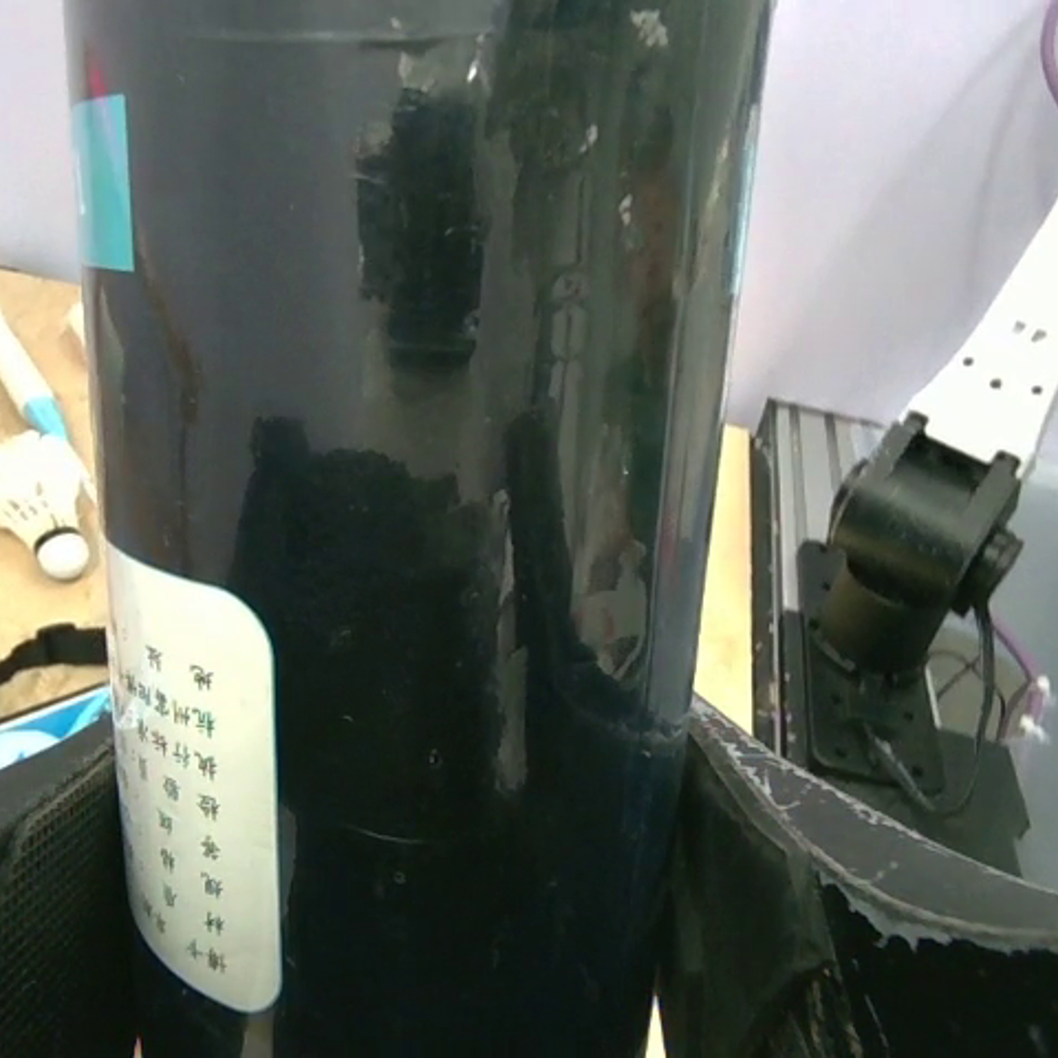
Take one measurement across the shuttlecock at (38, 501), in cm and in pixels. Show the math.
True size: about 5.7 cm
Endpoints: (13, 532), (76, 456)
Size in the image = sqrt((76 - 13)^2 + (532 - 456)^2) = 99 px
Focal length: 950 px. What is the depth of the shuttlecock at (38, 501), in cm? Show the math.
Depth = focal length * true size / size in the image = 950 * 5.7 / 99 = 54.7 cm
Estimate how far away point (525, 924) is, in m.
0.087
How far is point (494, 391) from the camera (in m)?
0.072
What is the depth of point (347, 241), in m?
0.068
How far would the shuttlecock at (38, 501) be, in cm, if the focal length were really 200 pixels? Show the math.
Depth = focal length * true size / size in the image = 200 * 5.7 / 99 = 11.5 cm
